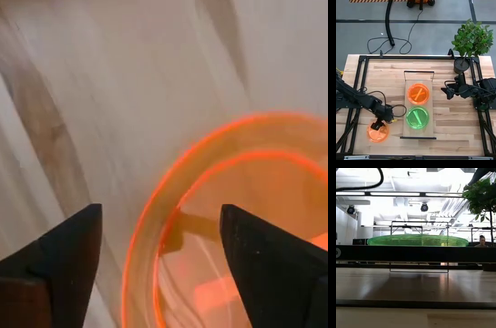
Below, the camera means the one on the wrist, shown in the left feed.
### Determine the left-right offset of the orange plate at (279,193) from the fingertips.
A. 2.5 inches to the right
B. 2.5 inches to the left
A. 2.5 inches to the right

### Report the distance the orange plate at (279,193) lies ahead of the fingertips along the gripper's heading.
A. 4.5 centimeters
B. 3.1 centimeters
A. 4.5 centimeters

